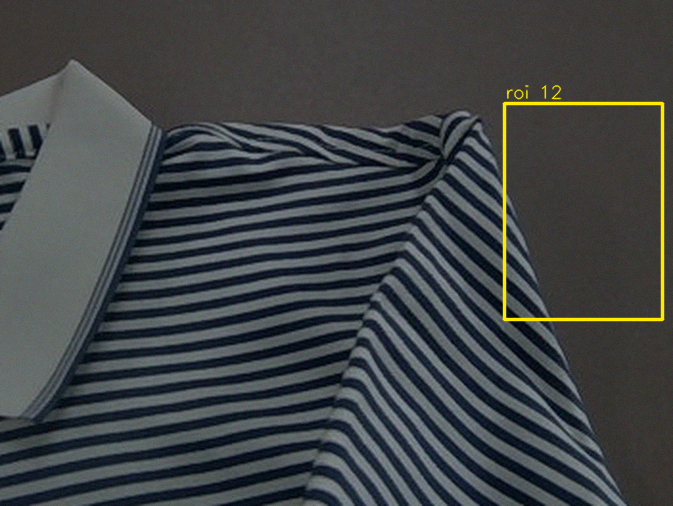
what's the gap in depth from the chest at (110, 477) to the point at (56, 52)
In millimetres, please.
About 67 mm further away.
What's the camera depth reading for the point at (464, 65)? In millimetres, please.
The depth is 328 mm.
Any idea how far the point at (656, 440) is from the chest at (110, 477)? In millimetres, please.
roughly 160 mm
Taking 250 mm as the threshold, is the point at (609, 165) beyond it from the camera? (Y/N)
Y.
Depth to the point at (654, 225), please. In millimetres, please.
Close to 305 mm.
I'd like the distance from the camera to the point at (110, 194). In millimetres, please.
Looks like 275 mm.
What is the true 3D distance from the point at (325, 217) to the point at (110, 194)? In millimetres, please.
70 mm or so.
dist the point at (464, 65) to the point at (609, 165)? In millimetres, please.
~62 mm
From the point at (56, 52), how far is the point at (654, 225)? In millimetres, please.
Looks like 218 mm.
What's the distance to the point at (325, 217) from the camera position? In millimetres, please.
The point at (325, 217) sits about 292 mm away.
